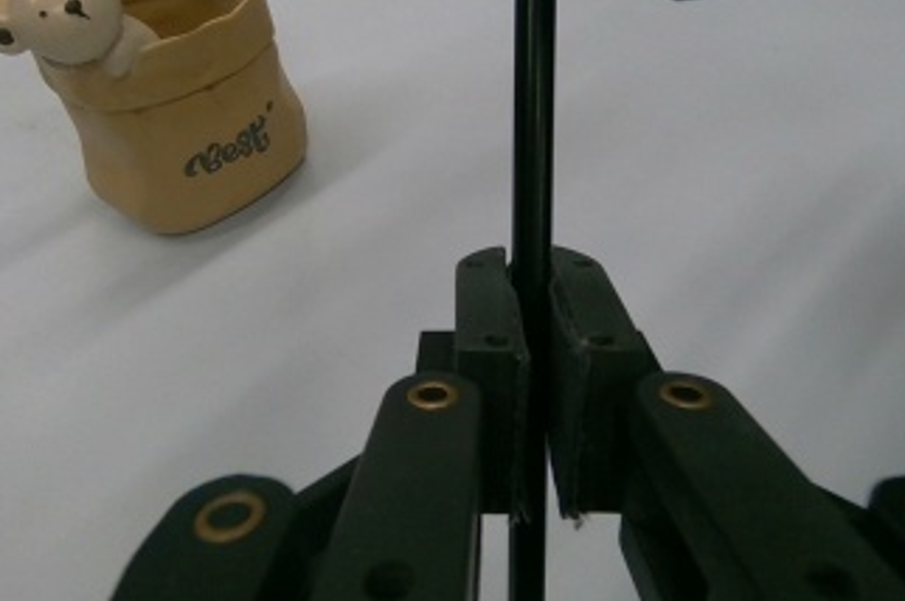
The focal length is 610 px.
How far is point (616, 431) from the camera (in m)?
0.072
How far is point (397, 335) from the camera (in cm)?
21.0
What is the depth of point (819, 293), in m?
0.216
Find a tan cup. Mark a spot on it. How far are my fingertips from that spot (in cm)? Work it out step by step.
Where the fingertips would meet: pixel (514, 303), depth ≈ 11.4 cm
Tan cup: pixel (189, 127), depth ≈ 20.4 cm
Ahead = object depth - fingertip depth = 20.4 - 11.4 = 9.0 cm
Right of the fingertips ≈ -10.1 cm
Down from the fingertips ≈ -5.3 cm
Distance = √(ahead² + right² + down²) = √(9.0² + (-10.1)² + (-5.3)²) = 14.5 cm
